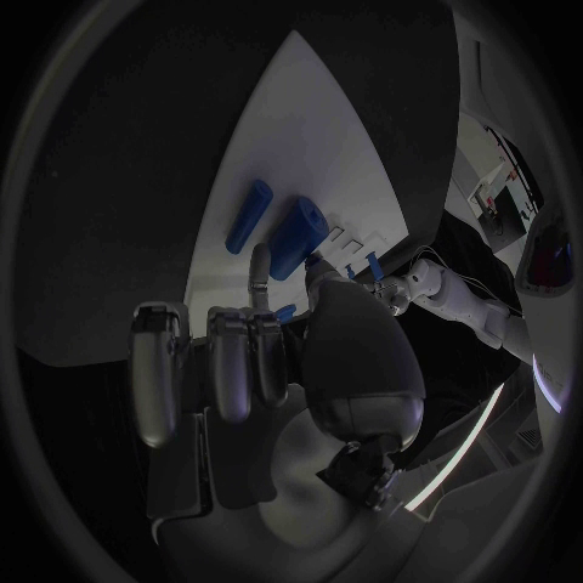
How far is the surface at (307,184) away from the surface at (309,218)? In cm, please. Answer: 2.1 cm
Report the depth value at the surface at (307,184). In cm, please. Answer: 10.5 cm
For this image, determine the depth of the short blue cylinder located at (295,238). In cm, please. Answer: 11.5 cm
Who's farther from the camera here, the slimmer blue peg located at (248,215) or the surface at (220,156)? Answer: the slimmer blue peg located at (248,215)
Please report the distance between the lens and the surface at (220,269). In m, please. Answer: 0.148 m
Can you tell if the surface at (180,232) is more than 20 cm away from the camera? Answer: no
